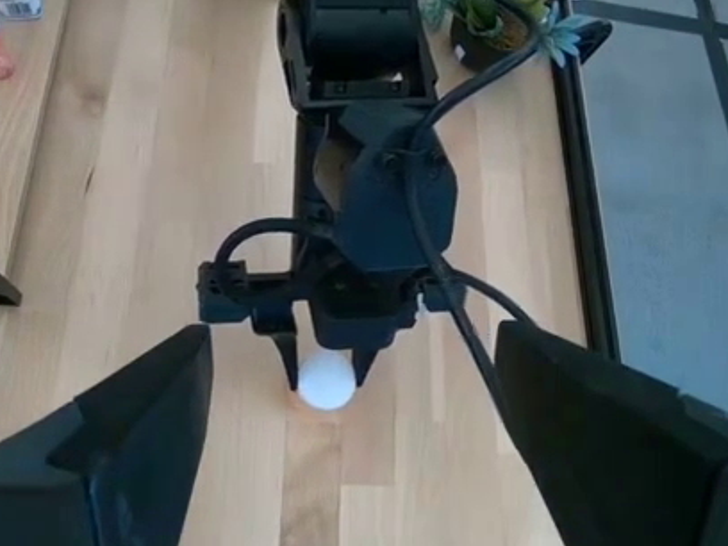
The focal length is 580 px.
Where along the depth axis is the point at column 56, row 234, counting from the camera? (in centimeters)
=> about 47.7cm
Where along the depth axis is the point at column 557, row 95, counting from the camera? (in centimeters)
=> about 67.8cm
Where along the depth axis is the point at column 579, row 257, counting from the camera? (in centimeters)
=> about 61.4cm
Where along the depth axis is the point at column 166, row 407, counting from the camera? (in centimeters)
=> about 7.8cm
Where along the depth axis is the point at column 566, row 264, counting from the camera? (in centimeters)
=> about 61.0cm
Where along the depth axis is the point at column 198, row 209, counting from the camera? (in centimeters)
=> about 52.2cm
